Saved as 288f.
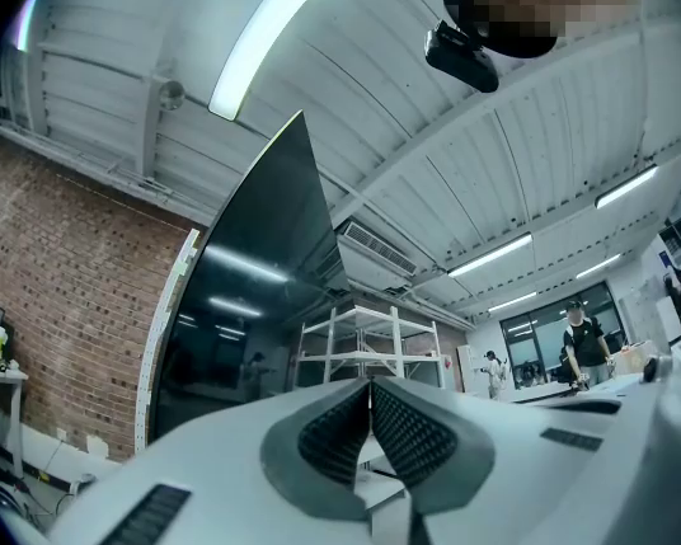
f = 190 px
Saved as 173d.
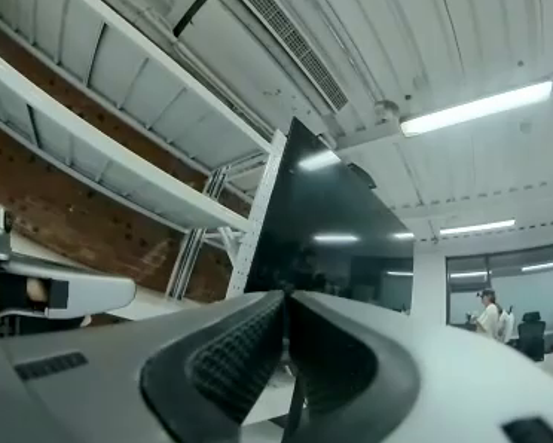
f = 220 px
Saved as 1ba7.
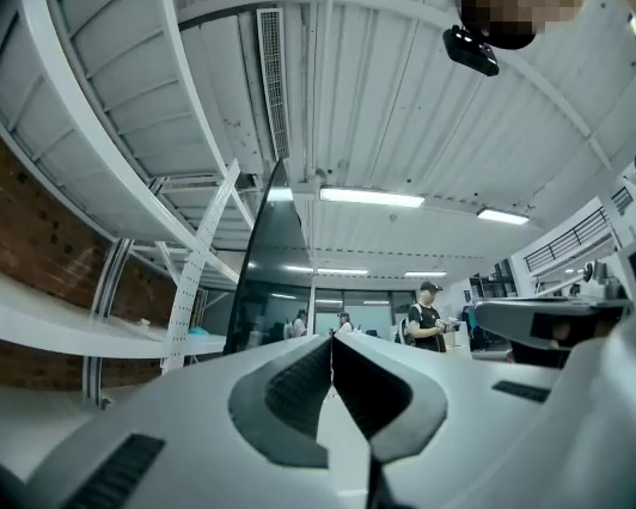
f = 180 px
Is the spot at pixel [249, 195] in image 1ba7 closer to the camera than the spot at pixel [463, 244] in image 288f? Yes.
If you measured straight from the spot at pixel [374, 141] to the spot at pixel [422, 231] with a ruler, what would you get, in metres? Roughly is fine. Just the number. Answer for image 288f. 1.3
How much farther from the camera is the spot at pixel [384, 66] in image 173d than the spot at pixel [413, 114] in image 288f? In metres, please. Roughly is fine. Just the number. 0.2
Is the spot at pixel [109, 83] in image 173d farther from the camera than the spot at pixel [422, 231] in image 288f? No.
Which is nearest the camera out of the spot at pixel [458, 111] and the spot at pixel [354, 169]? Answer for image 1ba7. spot at pixel [458, 111]
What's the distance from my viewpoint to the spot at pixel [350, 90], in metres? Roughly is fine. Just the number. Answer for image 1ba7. 1.2
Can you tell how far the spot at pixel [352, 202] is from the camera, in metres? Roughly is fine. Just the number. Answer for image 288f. 1.7
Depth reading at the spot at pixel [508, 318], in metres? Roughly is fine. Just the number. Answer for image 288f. 4.4
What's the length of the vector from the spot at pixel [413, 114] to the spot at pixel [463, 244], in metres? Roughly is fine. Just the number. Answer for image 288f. 1.9
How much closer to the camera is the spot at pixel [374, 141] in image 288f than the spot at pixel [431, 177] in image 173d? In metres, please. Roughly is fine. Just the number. 1.1
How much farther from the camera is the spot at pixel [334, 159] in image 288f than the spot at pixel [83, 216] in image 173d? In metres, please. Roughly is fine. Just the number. 0.6
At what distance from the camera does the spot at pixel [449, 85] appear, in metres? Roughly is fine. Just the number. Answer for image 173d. 1.3
